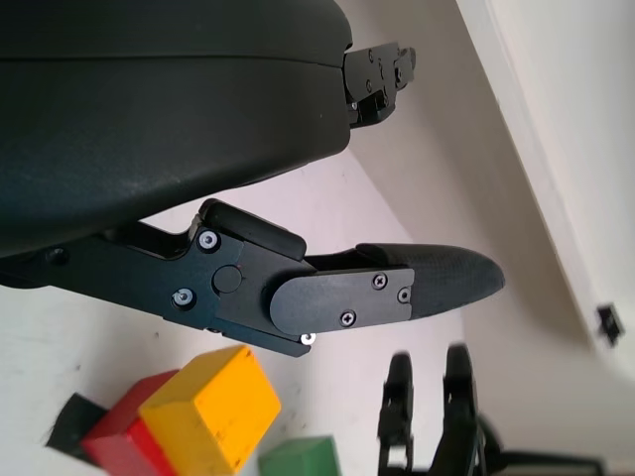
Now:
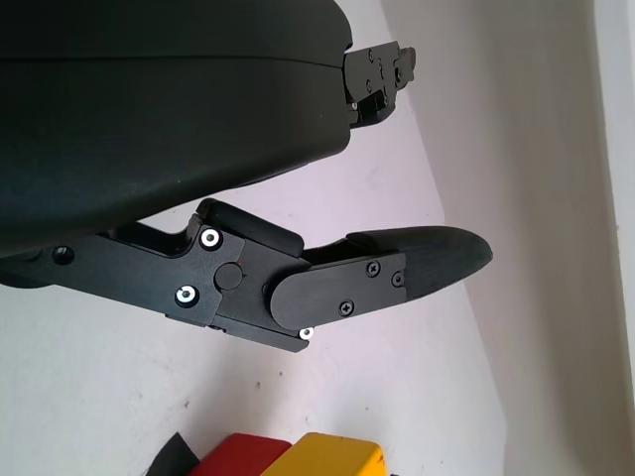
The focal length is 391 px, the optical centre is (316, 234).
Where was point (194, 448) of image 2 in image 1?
[100, 401]
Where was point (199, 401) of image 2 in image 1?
[92, 362]
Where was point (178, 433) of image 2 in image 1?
[77, 393]
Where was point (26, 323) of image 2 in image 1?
out of view
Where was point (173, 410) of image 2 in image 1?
[62, 376]
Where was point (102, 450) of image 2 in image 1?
out of view
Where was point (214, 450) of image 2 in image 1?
[123, 398]
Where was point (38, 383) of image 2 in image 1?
out of view
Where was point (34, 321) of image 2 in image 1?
out of view
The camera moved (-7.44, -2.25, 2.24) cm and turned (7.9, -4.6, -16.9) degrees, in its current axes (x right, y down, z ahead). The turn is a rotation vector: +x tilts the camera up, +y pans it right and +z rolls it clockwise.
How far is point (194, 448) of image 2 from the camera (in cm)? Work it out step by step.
Match in image 1: (100, 401)
Lens distortion: small
With the camera's turn undone = (100, 401) rotated by (-7.9, 4.6, 16.9) degrees = (81, 390)
Disparity in x = 81 - 194 = -113 px
Pixels from centre = 81 - 316 = -235 px
Depth = (focal length · move right - pixels from centre · move ahead) / disparity = (391 · (-7.44) - (-235) · 2.24) / (-113) = (-2909.04 - (-526.4)) / (-113) = -2382.64 / (-113) = 21.1 cm
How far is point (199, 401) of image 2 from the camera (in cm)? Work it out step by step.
Match in image 1: (92, 362)
Lens distortion: small
With the camera's turn undone = (92, 362) rotated by (-7.9, 4.6, 16.9) degrees = (88, 349)
Disparity in x = 88 - 199 = -111 px
Pixels from centre = 88 - 316 = -228 px
Depth = (focal length · move right - pixels from centre · move ahead) / disparity = (391 · (-7.44) - (-228) · 2.24) / (-111) = (-2909.04 - (-510.72)) / (-111) = -2398.32 / (-111) = 21.6 cm
